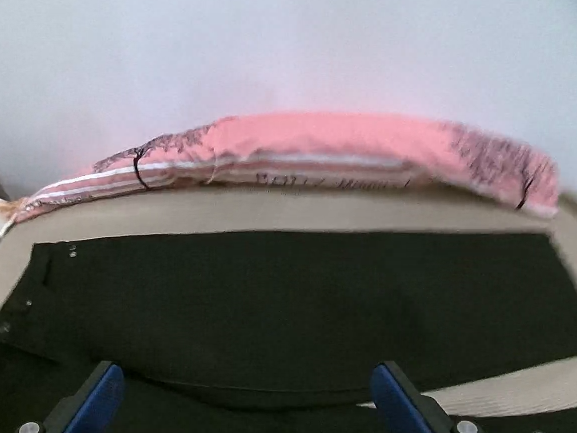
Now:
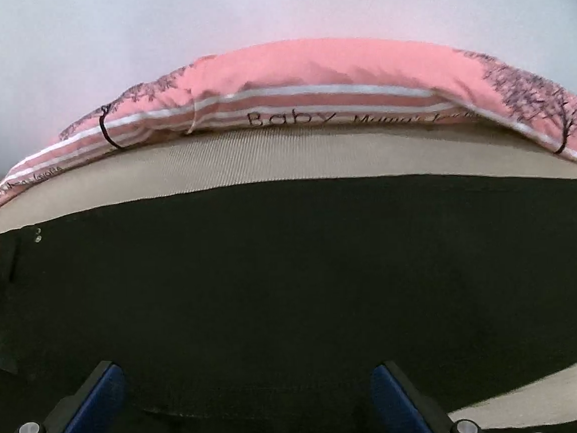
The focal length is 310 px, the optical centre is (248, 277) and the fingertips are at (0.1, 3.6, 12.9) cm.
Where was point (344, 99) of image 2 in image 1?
[334, 166]
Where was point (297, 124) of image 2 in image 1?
[295, 184]
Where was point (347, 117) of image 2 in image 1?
[335, 181]
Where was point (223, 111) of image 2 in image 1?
[237, 169]
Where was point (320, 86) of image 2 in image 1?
[315, 156]
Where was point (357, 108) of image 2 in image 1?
[344, 174]
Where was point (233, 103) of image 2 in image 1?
[245, 164]
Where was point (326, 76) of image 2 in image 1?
[321, 148]
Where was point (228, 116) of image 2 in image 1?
[240, 174]
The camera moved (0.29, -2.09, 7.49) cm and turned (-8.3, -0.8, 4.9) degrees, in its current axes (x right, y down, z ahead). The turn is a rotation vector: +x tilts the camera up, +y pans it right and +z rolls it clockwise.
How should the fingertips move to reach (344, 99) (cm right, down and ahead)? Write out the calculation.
In image 1: (334, 166)
Lens distortion: too large to triangulate
Depth by eye: about 25.0 cm
Right of the camera: about 9.2 cm
Down from the camera: about -17.0 cm
From the fingertips = (right, down, depth) - fingertips = (9.2, -17.0, 25.0) - (0.1, 3.6, 12.9) = (9.1, -20.6, 12.1) cm
Between the fingers? no
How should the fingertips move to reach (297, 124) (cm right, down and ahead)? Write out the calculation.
In image 1: (295, 184)
Lens distortion: too large to triangulate
Depth by eye: about 29.3 cm
Right of the camera: about 5.2 cm
Down from the camera: about -16.0 cm
From the fingertips = (right, down, depth) - fingertips = (5.2, -16.0, 29.3) - (0.1, 3.6, 12.9) = (5.1, -19.6, 16.4) cm
Between the fingers? no
